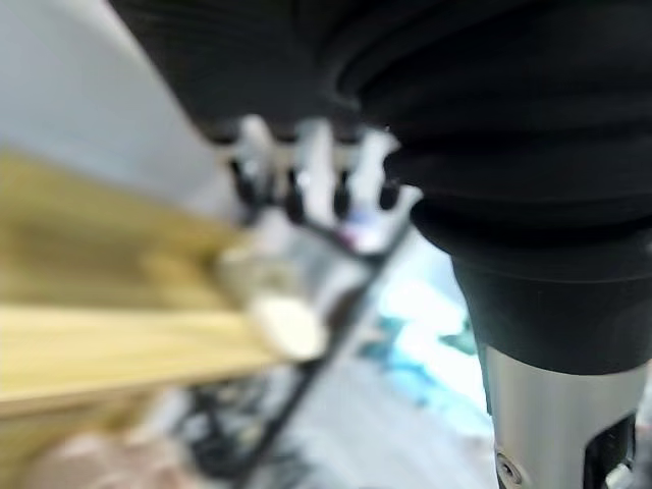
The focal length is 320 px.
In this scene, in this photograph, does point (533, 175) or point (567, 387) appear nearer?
point (533, 175)

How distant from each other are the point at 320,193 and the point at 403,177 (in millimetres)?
166

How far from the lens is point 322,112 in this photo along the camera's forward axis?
0.301 feet

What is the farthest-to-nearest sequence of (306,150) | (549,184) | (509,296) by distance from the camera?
(306,150), (509,296), (549,184)

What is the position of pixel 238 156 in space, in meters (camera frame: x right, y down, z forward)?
(-0.041, -0.047, 0.140)

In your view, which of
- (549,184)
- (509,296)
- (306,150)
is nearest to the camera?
(549,184)

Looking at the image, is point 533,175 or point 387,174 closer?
point 533,175

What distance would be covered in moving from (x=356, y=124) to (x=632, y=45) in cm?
7.3

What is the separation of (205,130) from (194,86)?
0.025 meters

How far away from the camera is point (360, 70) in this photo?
6.3cm

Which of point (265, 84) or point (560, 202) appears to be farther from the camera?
point (265, 84)

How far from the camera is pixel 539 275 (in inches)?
2.49

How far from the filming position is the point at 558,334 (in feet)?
0.247

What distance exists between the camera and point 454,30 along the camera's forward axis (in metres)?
0.050

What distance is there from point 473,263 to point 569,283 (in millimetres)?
19

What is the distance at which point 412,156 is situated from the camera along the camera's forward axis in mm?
68

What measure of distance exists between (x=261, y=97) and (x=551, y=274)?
0.080 m

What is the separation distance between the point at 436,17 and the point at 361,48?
0.014 m

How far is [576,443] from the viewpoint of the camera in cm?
8.7

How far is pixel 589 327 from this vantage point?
0.072 metres

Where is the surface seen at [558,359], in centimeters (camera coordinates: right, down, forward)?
(5.5, 2.4, 7.8)

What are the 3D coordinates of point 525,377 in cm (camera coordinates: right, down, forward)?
(5.2, 3.1, 8.6)

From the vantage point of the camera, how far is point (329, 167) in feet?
0.525
